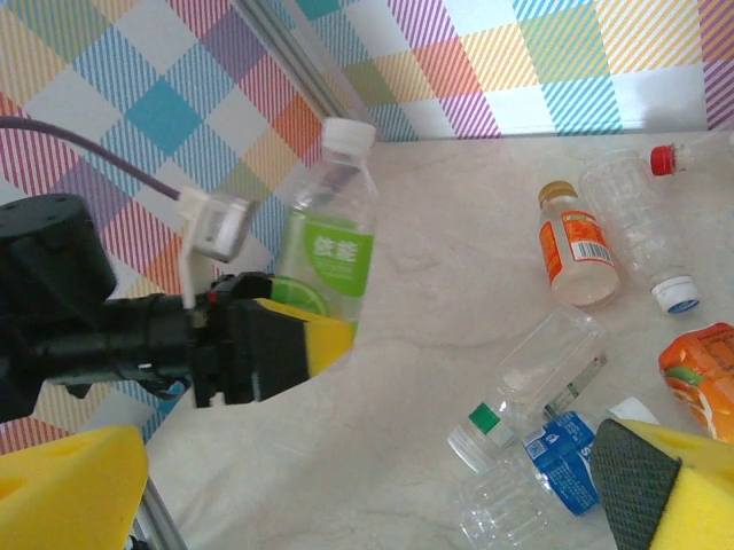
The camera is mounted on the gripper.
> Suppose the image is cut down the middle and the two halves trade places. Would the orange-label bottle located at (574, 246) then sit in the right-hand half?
no
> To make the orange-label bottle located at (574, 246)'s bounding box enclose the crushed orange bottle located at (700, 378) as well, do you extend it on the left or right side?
right
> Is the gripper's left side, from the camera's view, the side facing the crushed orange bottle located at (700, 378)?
no
